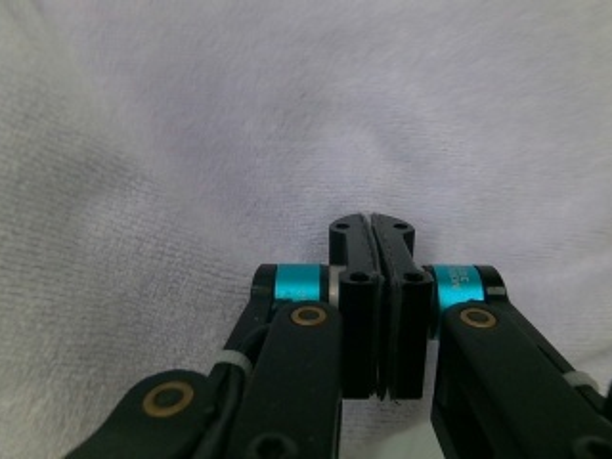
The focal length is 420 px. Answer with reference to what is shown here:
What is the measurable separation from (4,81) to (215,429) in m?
0.12

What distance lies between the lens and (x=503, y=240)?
150 mm

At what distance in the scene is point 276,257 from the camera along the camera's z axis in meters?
0.15

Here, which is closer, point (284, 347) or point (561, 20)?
point (284, 347)

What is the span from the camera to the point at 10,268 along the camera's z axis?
0.403 ft

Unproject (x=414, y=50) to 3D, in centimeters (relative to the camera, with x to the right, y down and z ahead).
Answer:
(3.9, -6.5, 14.8)

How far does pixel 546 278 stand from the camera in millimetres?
148

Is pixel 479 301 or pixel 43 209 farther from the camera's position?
pixel 43 209

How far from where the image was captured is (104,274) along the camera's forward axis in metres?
0.13

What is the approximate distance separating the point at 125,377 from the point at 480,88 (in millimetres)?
158

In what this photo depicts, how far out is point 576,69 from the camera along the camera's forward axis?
149 mm

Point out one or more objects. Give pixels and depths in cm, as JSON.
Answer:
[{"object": "cloth", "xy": [209, 115], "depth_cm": 14.6}]

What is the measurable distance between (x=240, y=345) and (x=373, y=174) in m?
0.09

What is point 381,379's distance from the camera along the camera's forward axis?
0.09 m

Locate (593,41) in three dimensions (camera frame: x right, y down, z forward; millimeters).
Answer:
(106, -70, 147)

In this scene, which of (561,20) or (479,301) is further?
(561,20)

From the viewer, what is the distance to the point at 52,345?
0.13 m

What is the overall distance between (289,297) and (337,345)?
22 mm
